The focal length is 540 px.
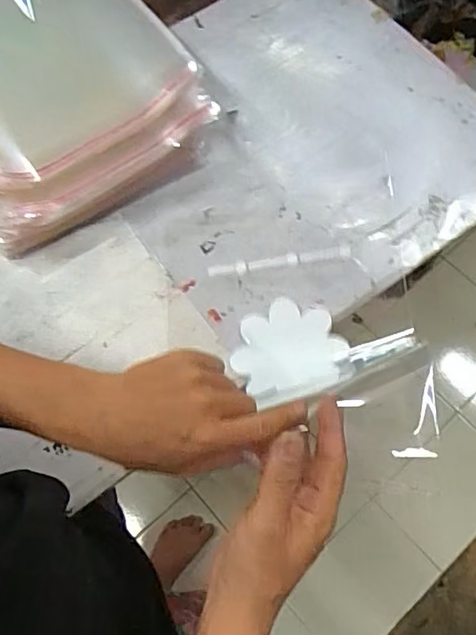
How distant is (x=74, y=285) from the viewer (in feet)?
1.96

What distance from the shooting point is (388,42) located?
70.4 cm

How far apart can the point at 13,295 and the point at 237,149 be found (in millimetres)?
310

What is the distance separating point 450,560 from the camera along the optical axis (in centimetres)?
117.7

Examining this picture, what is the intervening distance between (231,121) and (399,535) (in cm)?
100.6

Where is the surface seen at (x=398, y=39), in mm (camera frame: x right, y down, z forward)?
(208, -360, 704)

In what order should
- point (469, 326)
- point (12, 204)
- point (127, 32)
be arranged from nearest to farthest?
1. point (12, 204)
2. point (127, 32)
3. point (469, 326)

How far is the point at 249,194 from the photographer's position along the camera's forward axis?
2.058 feet

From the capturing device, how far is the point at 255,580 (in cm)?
33.2

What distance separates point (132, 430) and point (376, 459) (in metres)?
1.03

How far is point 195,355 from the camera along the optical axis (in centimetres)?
38.8

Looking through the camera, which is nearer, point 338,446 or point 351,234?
point 338,446

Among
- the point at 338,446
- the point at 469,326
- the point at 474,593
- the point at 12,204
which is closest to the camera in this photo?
the point at 338,446

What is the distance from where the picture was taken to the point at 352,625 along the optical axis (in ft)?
3.91

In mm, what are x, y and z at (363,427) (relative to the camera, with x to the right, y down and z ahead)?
(297, 261, 1279)

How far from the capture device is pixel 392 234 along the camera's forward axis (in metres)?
0.60

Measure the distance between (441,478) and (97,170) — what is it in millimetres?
1034

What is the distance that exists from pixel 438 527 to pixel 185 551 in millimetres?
575

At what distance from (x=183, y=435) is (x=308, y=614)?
1083 mm

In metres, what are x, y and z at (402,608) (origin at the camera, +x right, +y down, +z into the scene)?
(0.361, 0.637, 1.183)

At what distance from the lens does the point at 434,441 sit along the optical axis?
4.128 ft

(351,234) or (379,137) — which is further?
(379,137)

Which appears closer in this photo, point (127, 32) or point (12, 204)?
point (12, 204)
